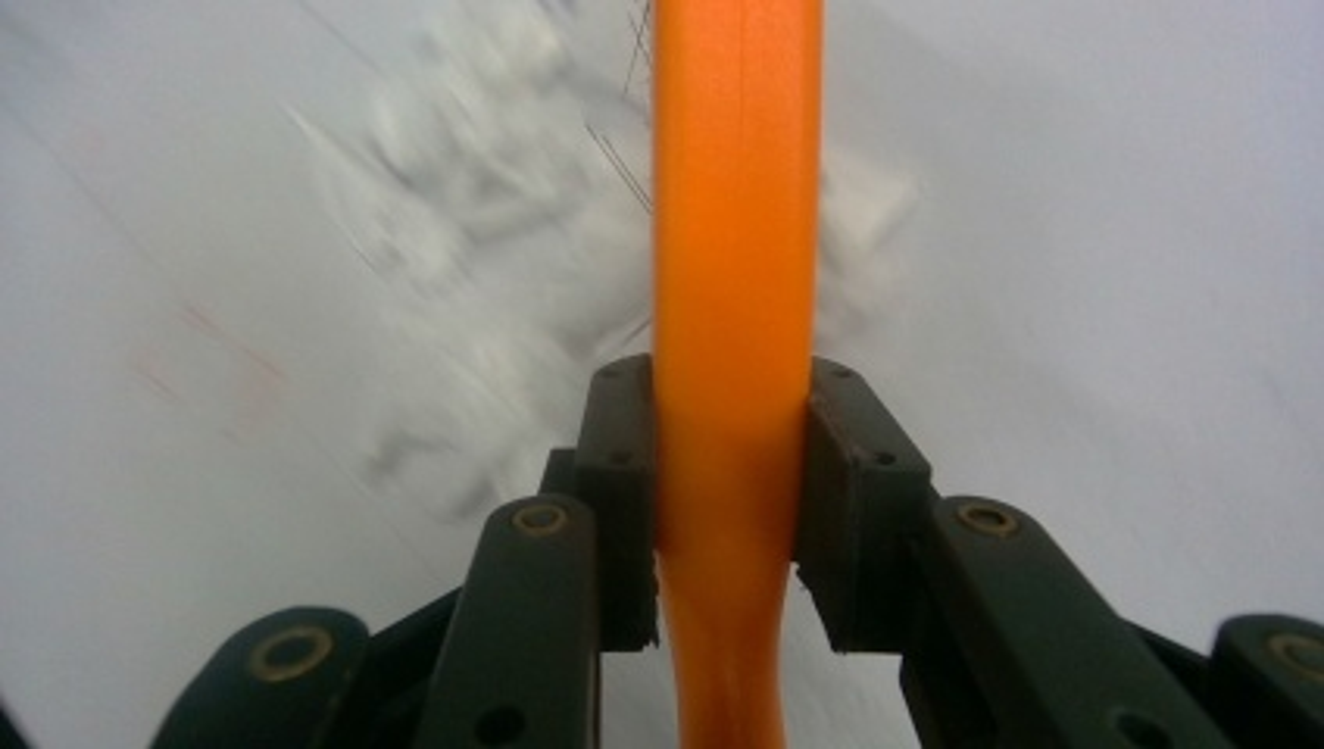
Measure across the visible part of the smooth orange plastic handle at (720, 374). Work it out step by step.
Actual size ≈ 2.0 cm
Opposite edges: (657, 374), (807, 374)
Size in the image = 807 − 657 = 150 px
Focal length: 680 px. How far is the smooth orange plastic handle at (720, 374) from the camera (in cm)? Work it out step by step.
Distance from the camera = focal length × actual size ÷ size in the image = 680 × 2.0 ÷ 150 = 9.1 cm
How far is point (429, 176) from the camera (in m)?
0.203
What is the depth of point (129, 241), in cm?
21.0
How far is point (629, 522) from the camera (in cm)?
7.7
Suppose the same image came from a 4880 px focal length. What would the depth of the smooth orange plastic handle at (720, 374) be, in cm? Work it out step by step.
Distance from the camera = focal length × actual size ÷ size in the image = 4880 × 2.0 ÷ 150 = 65.1 cm
